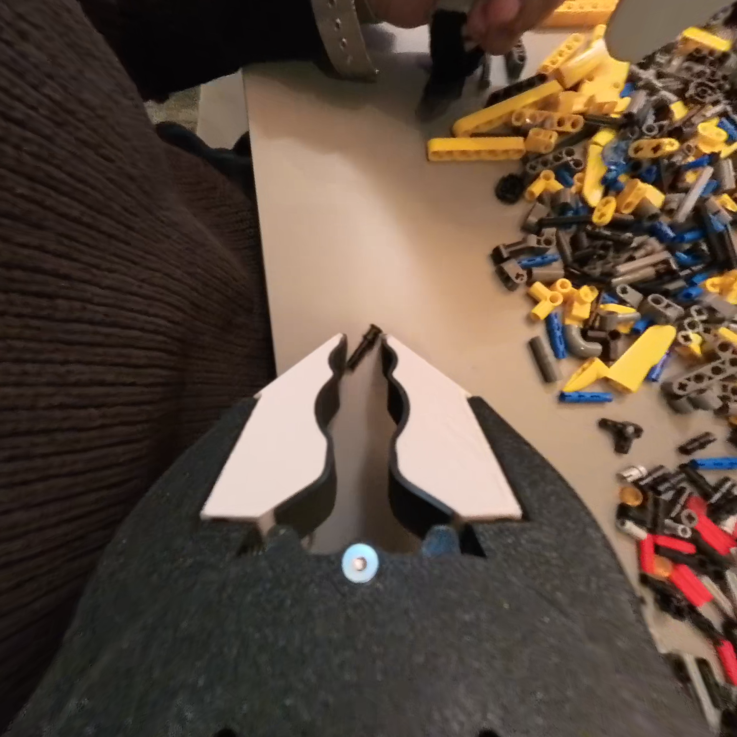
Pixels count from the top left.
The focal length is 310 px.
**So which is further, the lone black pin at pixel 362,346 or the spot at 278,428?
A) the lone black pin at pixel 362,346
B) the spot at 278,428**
A

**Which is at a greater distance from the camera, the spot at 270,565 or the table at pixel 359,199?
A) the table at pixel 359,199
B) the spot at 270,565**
A

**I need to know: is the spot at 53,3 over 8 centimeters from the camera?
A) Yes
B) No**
A

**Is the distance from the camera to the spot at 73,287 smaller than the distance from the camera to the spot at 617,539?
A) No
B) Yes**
B

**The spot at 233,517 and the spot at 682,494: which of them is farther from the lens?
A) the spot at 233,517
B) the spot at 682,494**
B

